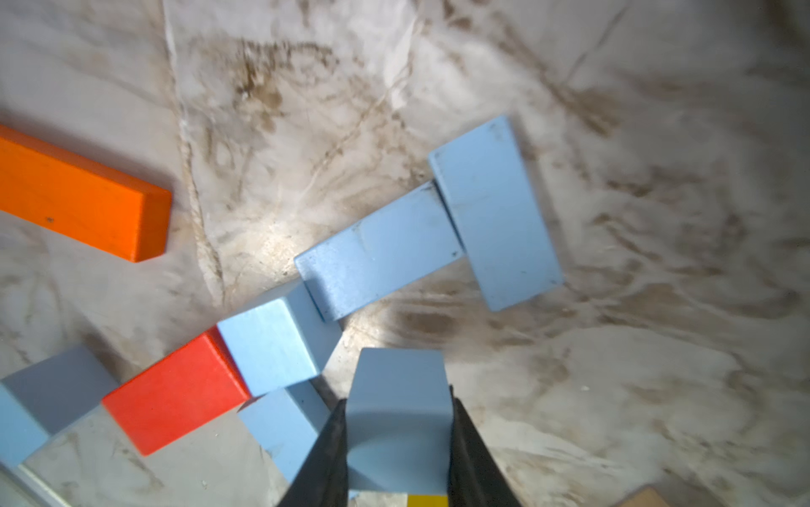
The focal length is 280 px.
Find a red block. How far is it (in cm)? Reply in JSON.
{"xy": [175, 395], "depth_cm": 10.9}
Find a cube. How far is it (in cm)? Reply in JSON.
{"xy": [271, 347], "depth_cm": 10.1}
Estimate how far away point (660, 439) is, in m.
0.127
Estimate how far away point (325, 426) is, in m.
0.080
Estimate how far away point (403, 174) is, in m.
0.115
